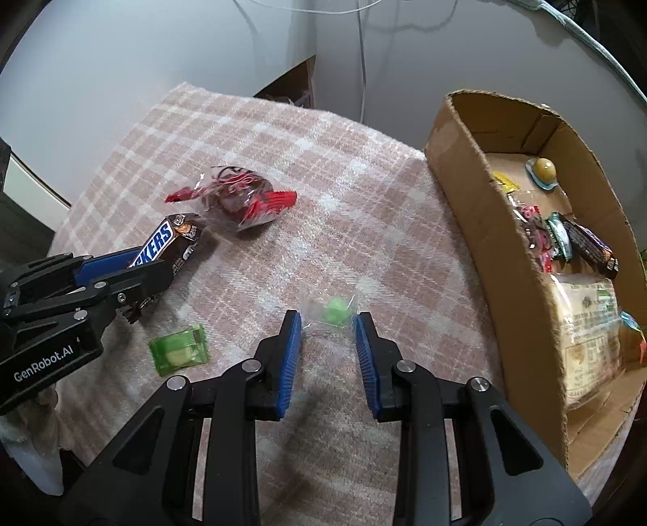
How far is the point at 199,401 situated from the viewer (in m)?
0.063

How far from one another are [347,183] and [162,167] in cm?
17.5

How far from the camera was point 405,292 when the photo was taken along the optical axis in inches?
5.57

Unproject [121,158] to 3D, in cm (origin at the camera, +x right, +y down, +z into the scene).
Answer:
(-24.2, -11.4, 20.4)

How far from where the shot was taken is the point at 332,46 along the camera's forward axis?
454 millimetres

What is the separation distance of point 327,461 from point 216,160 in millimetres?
233

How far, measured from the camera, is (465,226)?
143 millimetres

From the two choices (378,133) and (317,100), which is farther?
(317,100)

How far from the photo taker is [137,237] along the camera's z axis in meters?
0.164

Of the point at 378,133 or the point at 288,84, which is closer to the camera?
the point at 378,133

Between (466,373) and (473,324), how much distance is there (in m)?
0.031

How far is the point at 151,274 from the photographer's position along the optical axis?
11.2 centimetres

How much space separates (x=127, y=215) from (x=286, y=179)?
15.4 centimetres

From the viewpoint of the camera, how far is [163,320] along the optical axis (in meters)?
0.139

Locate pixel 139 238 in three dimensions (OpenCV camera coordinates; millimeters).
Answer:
(-153, -14, 164)

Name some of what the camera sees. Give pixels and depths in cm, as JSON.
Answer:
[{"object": "green candy", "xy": [338, 310], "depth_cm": 13.8}]

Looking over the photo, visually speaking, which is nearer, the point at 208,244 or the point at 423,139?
the point at 208,244

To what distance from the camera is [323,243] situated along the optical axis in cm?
15.4
